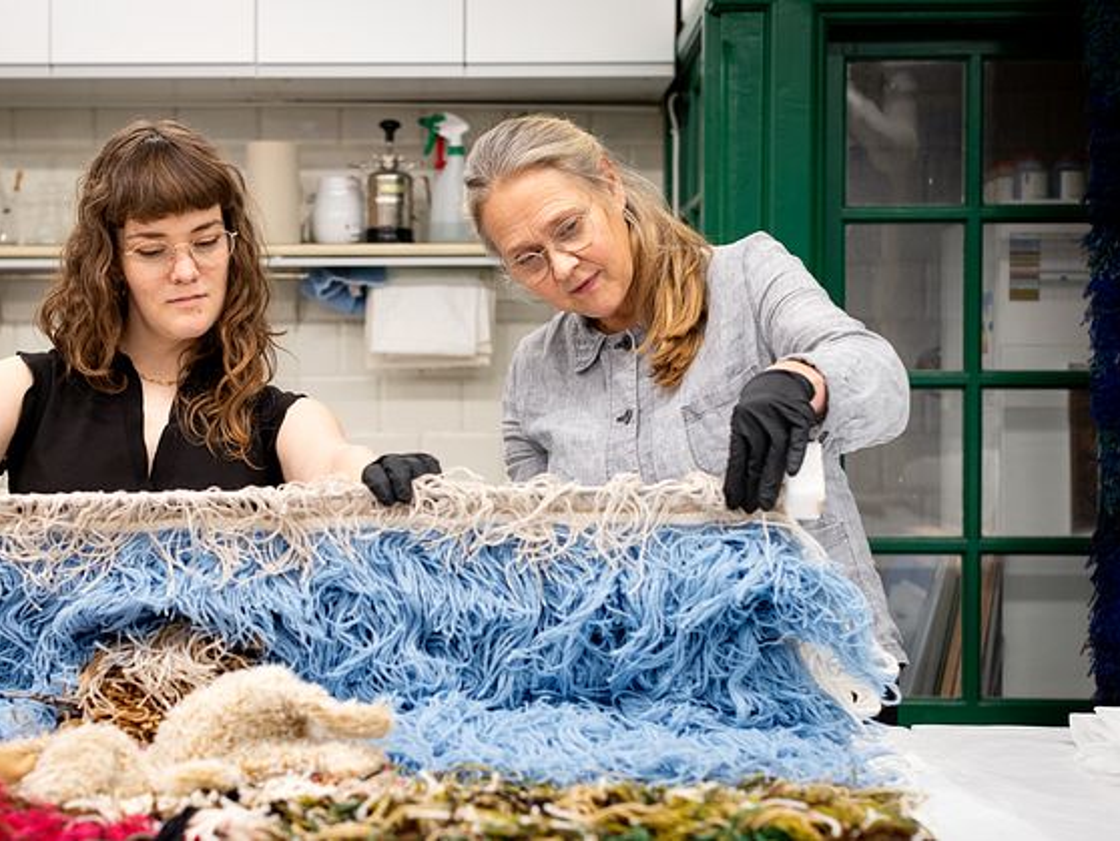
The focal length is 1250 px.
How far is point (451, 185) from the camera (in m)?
2.95
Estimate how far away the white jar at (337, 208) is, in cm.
296.3
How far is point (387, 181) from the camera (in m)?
2.95
